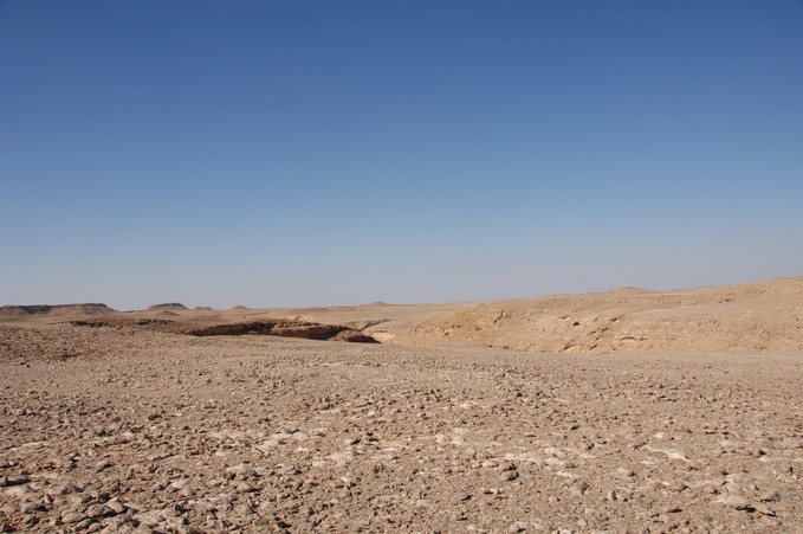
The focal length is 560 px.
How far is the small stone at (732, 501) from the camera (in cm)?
410.9
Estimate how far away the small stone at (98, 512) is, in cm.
406.6
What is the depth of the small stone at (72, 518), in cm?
396.9
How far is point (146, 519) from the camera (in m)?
4.006
